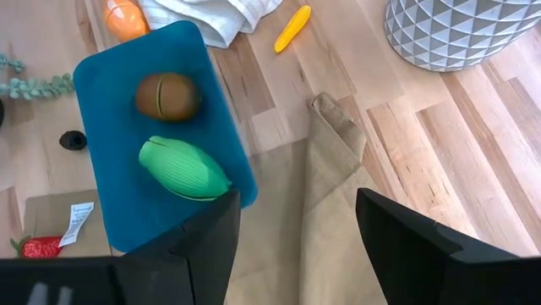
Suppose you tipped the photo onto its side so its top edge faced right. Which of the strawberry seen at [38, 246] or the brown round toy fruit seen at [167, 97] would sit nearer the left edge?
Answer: The strawberry
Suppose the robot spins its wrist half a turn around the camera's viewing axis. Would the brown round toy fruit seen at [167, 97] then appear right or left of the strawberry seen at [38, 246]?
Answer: Left
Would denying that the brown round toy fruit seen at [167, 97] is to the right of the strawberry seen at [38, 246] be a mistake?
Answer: Yes
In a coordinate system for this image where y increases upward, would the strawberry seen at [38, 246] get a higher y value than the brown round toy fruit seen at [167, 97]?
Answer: No
